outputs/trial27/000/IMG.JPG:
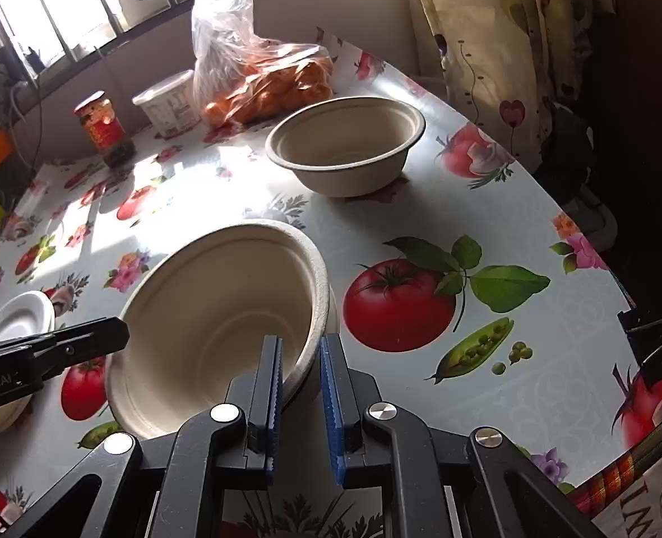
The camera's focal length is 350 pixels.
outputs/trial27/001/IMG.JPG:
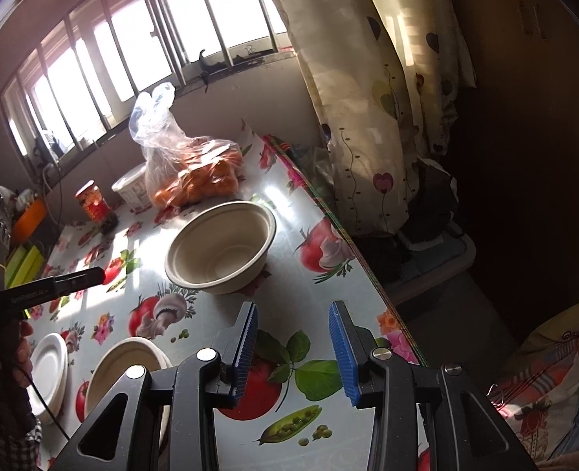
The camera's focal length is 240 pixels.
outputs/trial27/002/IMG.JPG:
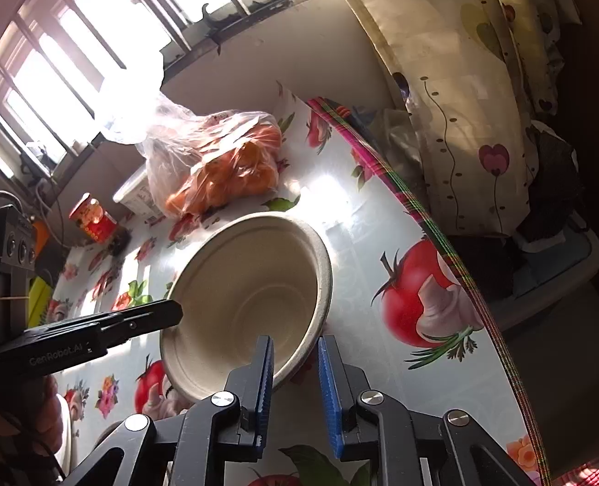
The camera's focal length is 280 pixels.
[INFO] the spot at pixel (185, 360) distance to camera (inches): 7
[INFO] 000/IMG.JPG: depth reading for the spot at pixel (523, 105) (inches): 16
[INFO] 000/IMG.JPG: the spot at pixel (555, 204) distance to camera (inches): 8
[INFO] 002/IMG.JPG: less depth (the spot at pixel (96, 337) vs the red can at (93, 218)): spot at pixel (96, 337)
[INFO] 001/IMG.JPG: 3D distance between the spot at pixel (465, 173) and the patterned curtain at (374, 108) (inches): 21
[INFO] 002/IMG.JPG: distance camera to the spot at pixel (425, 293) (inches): 6
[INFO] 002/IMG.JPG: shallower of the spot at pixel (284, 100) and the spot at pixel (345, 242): spot at pixel (345, 242)
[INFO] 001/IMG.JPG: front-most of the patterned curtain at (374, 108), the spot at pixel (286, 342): spot at pixel (286, 342)
